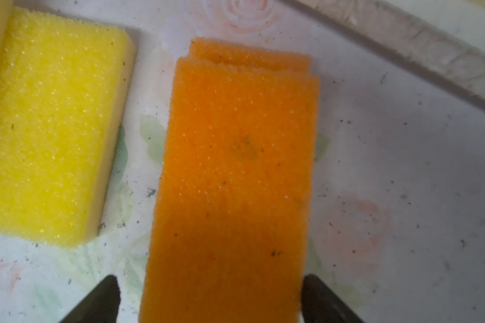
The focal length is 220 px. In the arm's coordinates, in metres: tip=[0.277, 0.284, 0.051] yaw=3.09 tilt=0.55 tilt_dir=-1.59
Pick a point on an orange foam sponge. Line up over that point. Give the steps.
Orange foam sponge: at (223, 276)
Where the gripper would land: (207, 287)
Offset right in the image ≈ 0.007 m
Offset up in the image ≈ 0.004 m
Image right, in the arm's axes = (cos(yaw), sin(yaw)) = (cos(3.09), sin(3.09)) = (-0.999, 0.052)
Image up, in the arm's axes = (-sin(yaw), cos(yaw)) = (-0.052, -0.999)
Move = offset right × image right + offset up × image up = 0.007 × (-0.999, 0.052) + 0.004 × (-0.052, -0.999) = (-0.007, -0.004) m
Goal = tip + move = (0.277, 0.284) + (-0.007, -0.004) = (0.270, 0.280) m
Distance to move = √((-0.007)² + (-0.004)²) = 0.008 m
Lined up already (within 0.02 m)? 0.008 < 0.02, so yes
